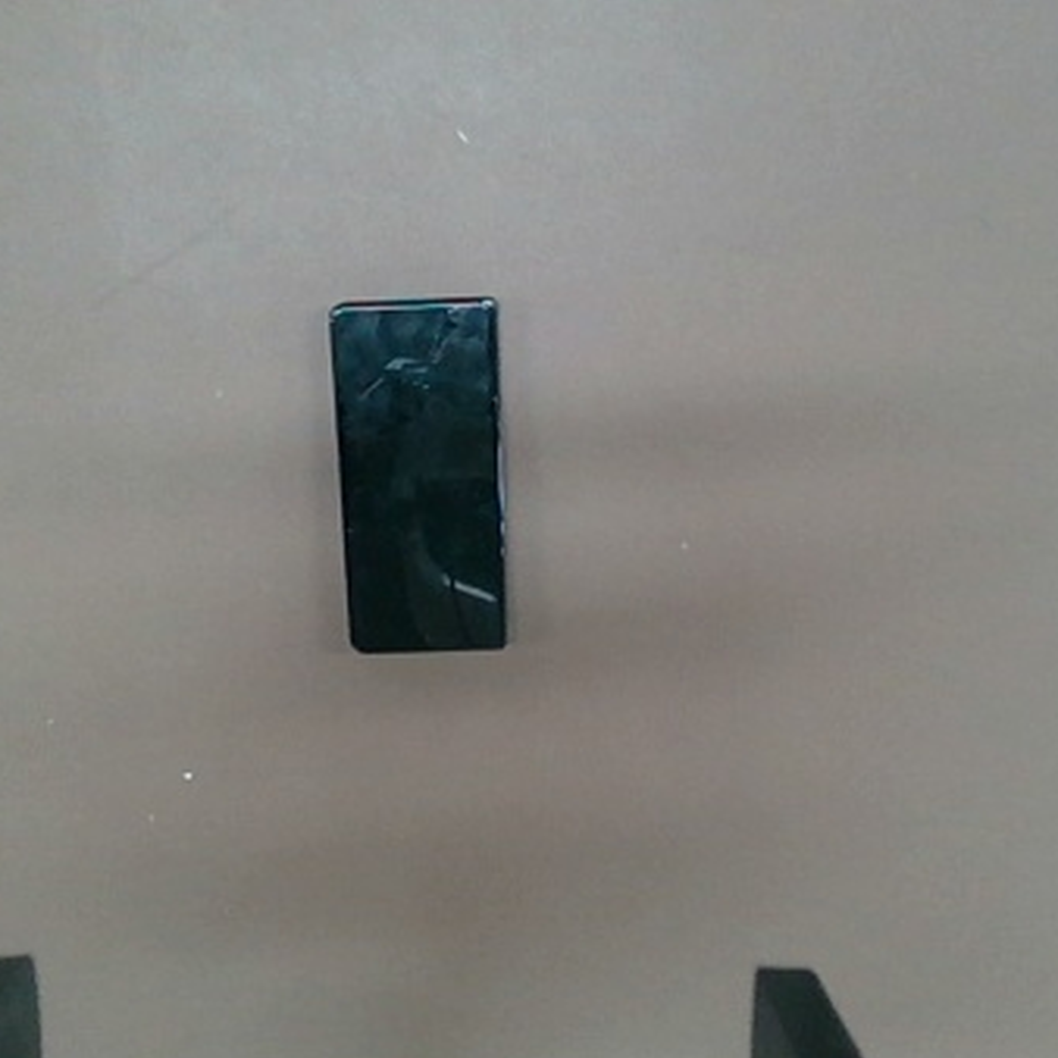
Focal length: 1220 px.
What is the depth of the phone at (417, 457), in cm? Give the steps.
Real size: about 15.7 cm
Endpoints: (412, 300), (425, 650)
Size in pixels = sqrt((425 - 412)^2 + (650 - 300)^2) = 350 px
Depth = focal length * real size / size in pixels = 1220 * 15.7 / 350 = 54.7 cm
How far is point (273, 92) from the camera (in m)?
0.500
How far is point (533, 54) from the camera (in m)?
0.498
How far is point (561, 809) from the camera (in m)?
0.582
